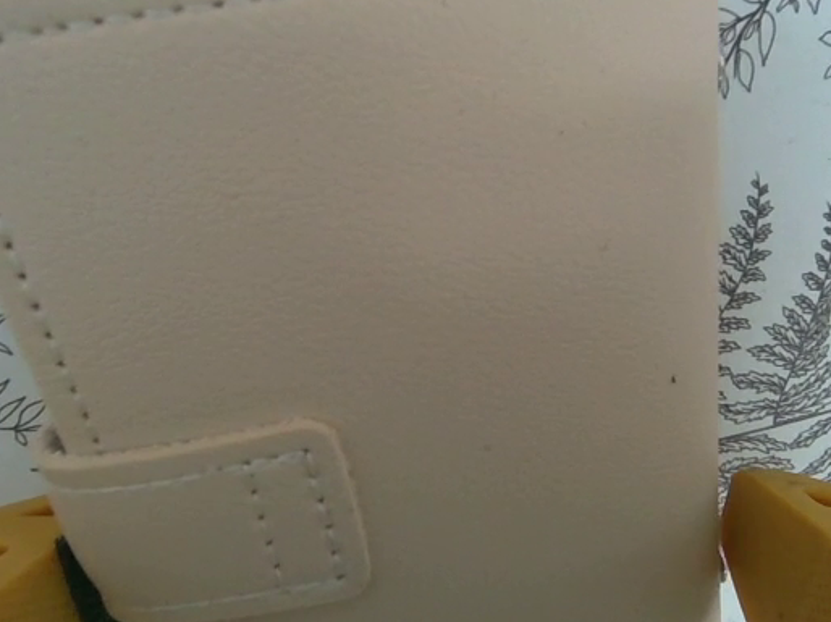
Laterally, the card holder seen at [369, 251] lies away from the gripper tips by 0.7 centimeters left.
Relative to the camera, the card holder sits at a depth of 6.1 centimeters.
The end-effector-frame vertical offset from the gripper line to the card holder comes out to 4.7 centimeters up.
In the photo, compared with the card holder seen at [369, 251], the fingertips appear lower.
